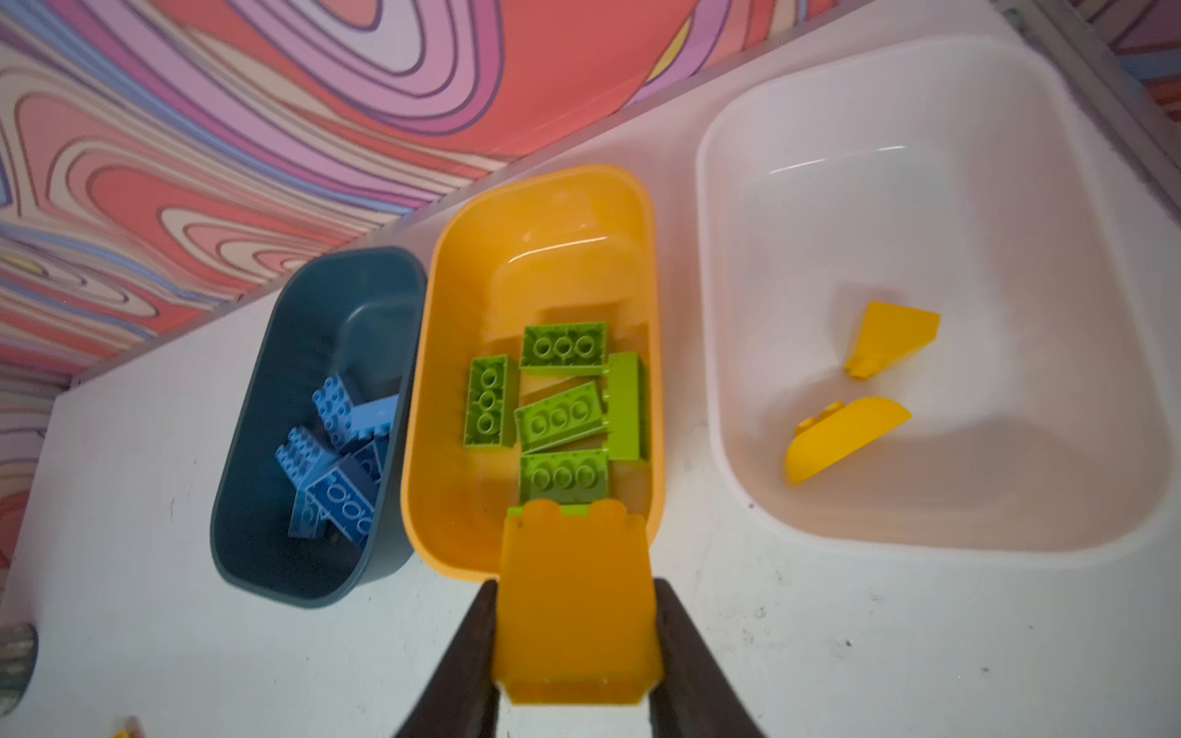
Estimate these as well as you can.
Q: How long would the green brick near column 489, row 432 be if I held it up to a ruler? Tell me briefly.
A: The estimated length of the green brick near column 489, row 432 is 65 millimeters.
